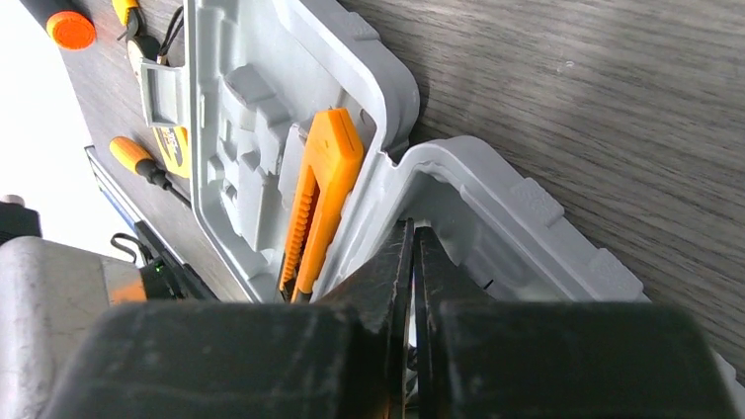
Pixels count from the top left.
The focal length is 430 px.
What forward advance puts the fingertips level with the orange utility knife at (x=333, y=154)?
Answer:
17 mm
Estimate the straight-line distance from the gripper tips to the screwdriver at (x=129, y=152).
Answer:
368 mm
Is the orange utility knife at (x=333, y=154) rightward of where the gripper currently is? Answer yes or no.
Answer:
no
